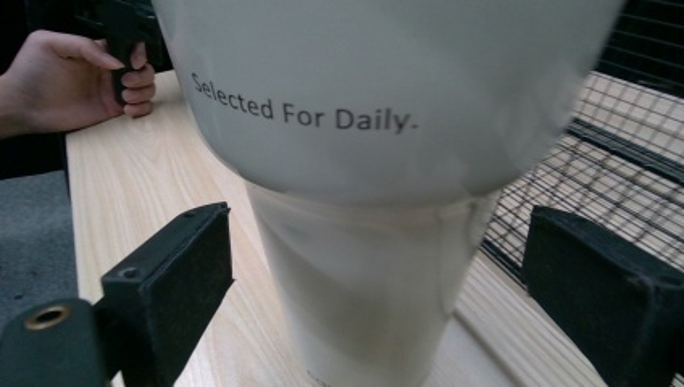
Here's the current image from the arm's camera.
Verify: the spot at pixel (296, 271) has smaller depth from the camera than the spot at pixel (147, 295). No
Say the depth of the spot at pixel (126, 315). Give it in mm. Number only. 61
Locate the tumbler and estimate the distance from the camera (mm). (379, 152), 62 millimetres
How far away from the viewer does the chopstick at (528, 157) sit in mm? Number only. No chopstick visible
